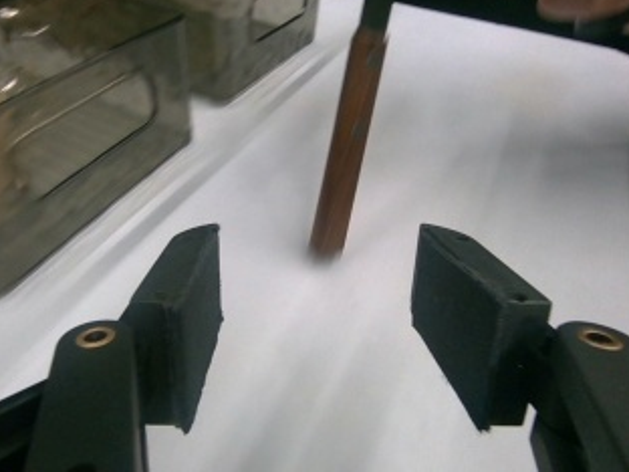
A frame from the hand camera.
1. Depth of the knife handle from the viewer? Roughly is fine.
18 centimeters from the camera.
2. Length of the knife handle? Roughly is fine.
Around 10 centimeters, longest side.
